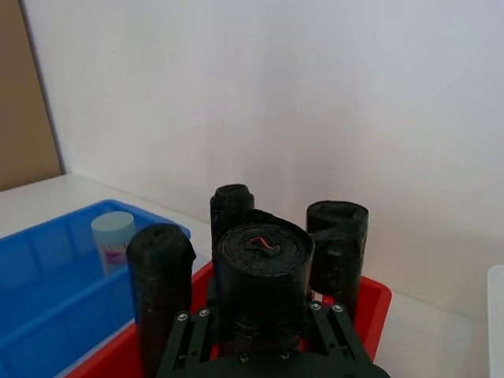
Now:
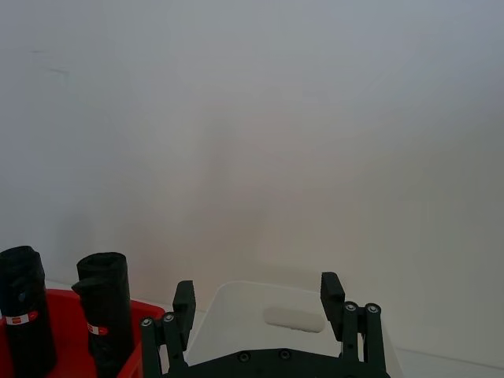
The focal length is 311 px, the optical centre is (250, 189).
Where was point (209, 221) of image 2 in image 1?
[451, 179]
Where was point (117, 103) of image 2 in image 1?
[337, 17]
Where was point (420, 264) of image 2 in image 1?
out of view
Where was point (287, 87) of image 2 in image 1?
out of view
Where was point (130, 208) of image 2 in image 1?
[334, 156]
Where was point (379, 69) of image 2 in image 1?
out of view
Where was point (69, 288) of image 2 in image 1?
hidden
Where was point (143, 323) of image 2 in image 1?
on the gripper
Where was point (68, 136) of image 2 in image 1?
[270, 69]
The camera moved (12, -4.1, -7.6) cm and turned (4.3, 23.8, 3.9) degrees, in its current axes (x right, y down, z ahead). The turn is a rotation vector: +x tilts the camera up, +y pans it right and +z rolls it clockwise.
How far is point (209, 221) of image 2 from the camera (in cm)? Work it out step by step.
Match in image 1: (451, 179)
Lens distortion: small
With the camera's turn undone = (451, 179) rotated by (-4.3, -23.8, -3.9) degrees = (299, 195)
Parallax in x = 299 - 209 = 90 px
Pixels from centre = 299 - 250 = 49 px
Depth = (focal length * move right - pixels from centre * move ahead) / parallax = (311 * 12 - 49 * (-7.6)) / 90 = (3732 - (-372.4)) / 90 = 4104.4 / 90 = 45.6 cm
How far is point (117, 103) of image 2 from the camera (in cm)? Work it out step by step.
Match in image 1: (337, 17)
Lens distortion: small
With the camera's turn undone = (337, 17) rotated by (-4.3, -23.8, -3.9) degrees = (194, 49)
Parallax in x = 194 - 117 = 77 px
Pixels from centre = 194 - 250 = -56 px
Depth = (focal length * move right - pixels from centre * move ahead) / parallax = (311 * 12 - (-56) * (-7.6)) / 77 = (3732 - 425.6) / 77 = 3306.4 / 77 = 42.9 cm
